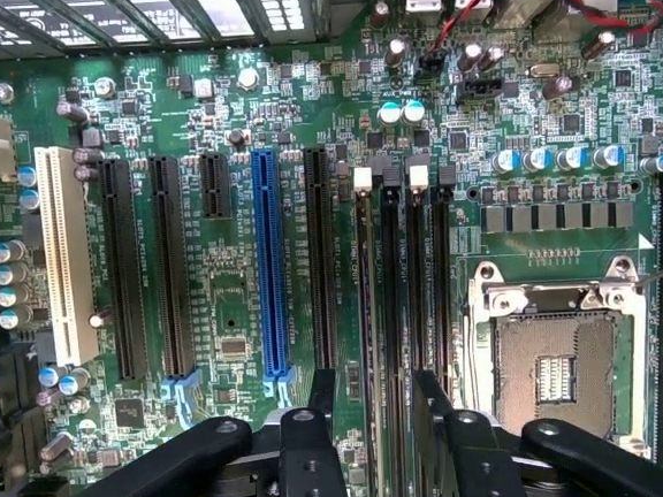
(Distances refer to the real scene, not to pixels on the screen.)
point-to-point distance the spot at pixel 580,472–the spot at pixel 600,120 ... 14.7 centimetres
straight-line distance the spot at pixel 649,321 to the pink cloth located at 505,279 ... Not in this picture
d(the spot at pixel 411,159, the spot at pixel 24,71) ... 16.1 centimetres
